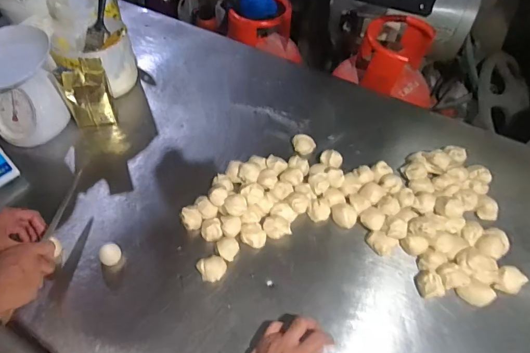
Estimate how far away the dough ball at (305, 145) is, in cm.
84.0
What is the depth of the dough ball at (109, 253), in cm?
71.7
